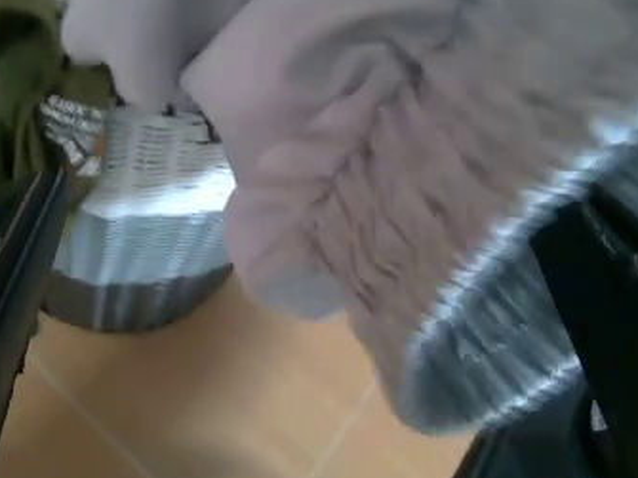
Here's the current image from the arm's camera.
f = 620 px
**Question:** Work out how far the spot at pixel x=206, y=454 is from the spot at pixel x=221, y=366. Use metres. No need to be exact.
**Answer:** Roughly 0.12 m.

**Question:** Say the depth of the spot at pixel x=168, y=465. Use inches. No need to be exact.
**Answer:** Somewhere near 31 in.

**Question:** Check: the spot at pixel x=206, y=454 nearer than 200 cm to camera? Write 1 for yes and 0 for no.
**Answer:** 1

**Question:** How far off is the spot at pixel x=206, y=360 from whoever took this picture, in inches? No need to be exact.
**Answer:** The depth is 35 in.

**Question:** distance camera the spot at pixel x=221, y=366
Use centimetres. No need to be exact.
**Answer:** I'd estimate 89 cm.

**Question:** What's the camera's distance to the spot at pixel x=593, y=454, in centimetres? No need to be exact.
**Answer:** 37 cm from the camera.

